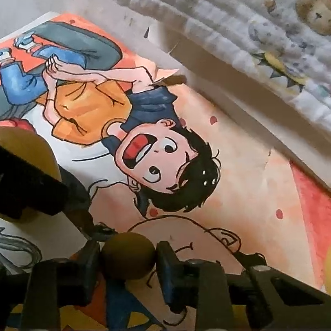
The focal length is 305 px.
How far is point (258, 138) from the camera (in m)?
0.230
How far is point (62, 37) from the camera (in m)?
0.290
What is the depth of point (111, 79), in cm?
26.8
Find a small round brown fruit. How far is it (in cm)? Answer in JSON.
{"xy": [127, 256], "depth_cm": 13.8}
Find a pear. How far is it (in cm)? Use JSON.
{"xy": [27, 148], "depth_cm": 16.5}
